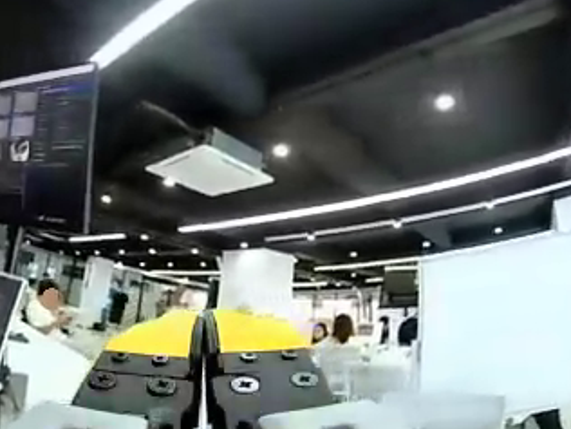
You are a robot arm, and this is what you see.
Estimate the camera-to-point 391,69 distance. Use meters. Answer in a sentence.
From the lens, point 391,69 is about 2.76 m away.
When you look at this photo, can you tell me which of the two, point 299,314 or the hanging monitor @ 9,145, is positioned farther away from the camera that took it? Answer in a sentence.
Comparing the hanging monitor @ 9,145 and point 299,314, the more distant object is point 299,314.
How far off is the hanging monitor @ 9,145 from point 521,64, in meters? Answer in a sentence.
The hanging monitor @ 9,145 lies at a distance from point 521,64 of about 3.39 m.
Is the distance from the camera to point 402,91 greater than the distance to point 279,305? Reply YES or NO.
NO
